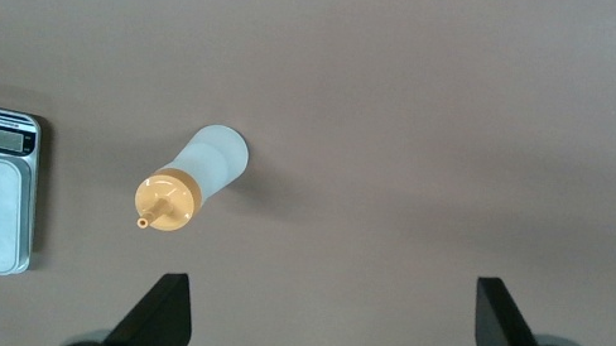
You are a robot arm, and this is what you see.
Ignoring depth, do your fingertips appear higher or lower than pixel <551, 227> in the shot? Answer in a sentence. The fingertips are lower in the shot.
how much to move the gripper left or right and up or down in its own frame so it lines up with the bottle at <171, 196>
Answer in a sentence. Aligning the claw with the bottle at <171, 196> in gripper coordinates takes 160 millimeters to the left and 47 millimeters down.
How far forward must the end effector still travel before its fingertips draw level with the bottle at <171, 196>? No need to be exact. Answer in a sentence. The forward offset of the bottle at <171, 196> from the gripper's fingertips along the approach axis is 260 millimeters.
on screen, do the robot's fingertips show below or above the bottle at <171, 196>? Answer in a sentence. The robot's fingertips appear below the bottle at <171, 196> in the shot.
